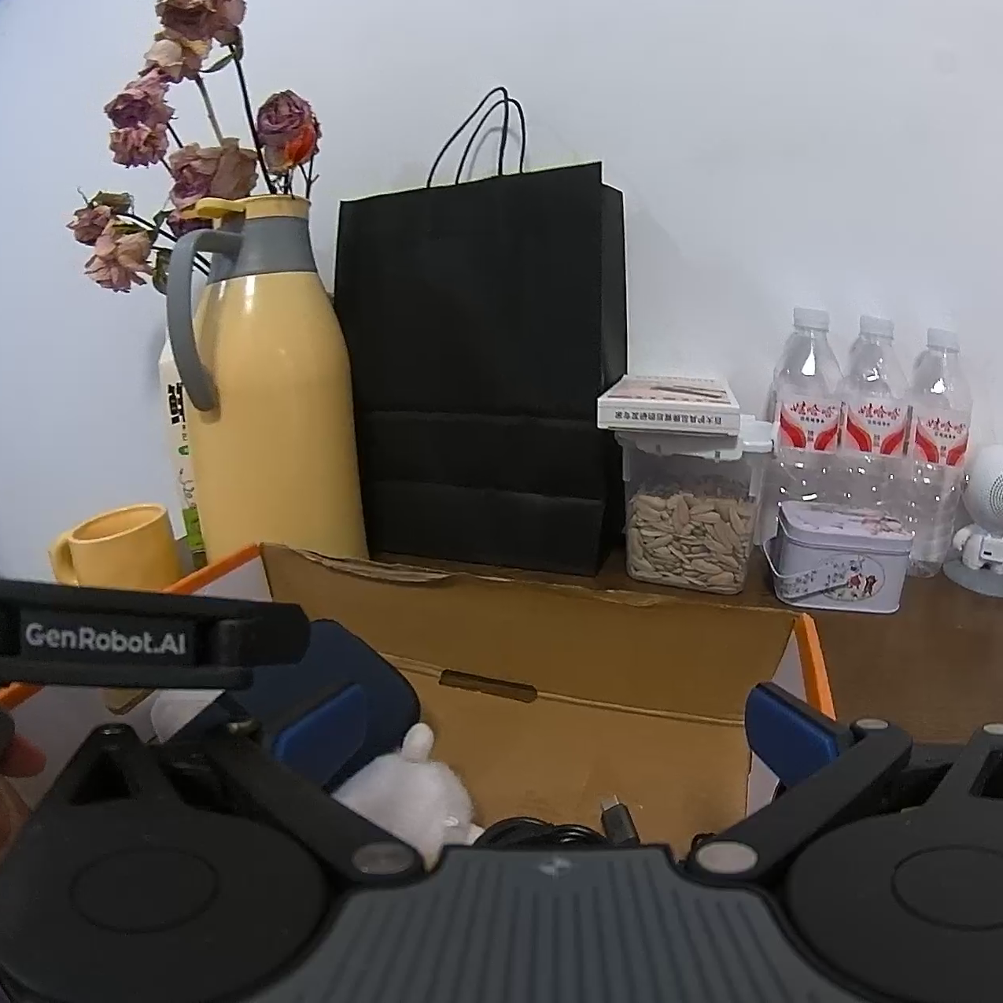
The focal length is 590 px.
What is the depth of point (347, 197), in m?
0.53
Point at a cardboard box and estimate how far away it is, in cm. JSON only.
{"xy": [562, 699], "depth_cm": 31.2}
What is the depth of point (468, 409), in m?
0.47
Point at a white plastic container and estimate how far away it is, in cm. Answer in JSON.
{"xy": [694, 489], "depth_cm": 42.0}
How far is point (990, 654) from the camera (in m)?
0.34
